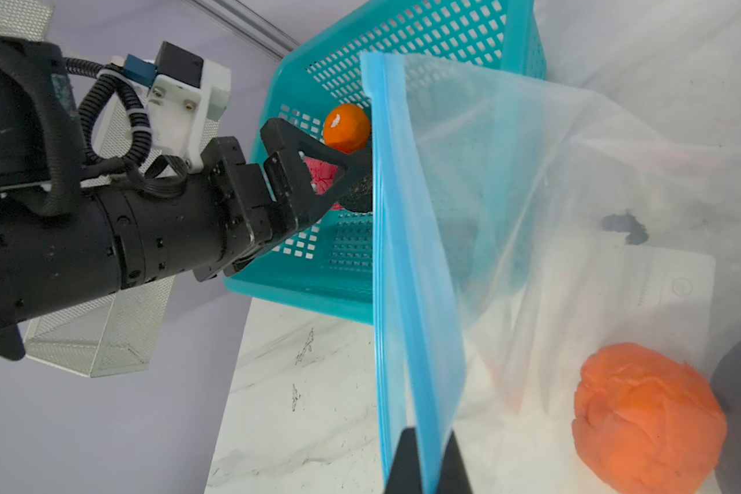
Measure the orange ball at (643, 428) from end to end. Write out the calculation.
Actual size ≈ 6.9 cm
Endpoints: (617, 490), (673, 361)
Size in the image = √((673 − 617)² + (490 − 361)²) = 141 px
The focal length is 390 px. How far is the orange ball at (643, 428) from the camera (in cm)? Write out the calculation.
Distance from the camera = focal length × actual size ÷ size in the image = 390 × 6.9 ÷ 141 = 19.1 cm
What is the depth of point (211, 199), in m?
0.24
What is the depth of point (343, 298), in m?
0.28
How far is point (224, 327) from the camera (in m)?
0.62
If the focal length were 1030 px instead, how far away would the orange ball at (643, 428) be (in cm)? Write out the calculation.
Distance from the camera = focal length × actual size ÷ size in the image = 1030 × 6.9 ÷ 141 = 50.4 cm
